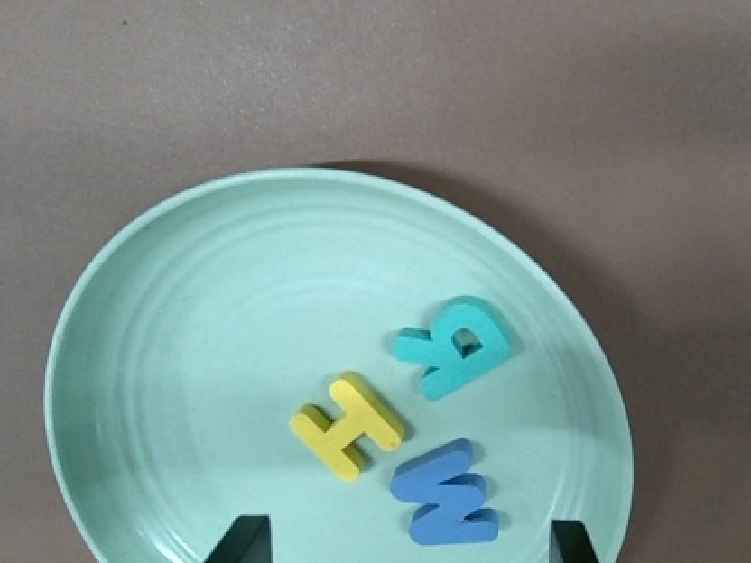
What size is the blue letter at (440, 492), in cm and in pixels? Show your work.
Physical size ≈ 3.6 cm
Opposite edges: (426, 453), (460, 544)
Size in pixels = √((460 − 426)² + (544 − 453)²) = 97 px
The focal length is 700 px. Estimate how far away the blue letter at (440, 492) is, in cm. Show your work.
Depth = focal length × physical size ÷ size in pixels = 700 × 3.6 ÷ 97 = 26.0 cm
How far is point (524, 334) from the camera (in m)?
0.230
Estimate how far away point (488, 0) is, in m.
0.206
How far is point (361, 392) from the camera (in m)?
0.239
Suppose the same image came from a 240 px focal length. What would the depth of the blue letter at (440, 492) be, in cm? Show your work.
Depth = focal length × physical size ÷ size in pixels = 240 × 3.6 ÷ 97 = 8.9 cm
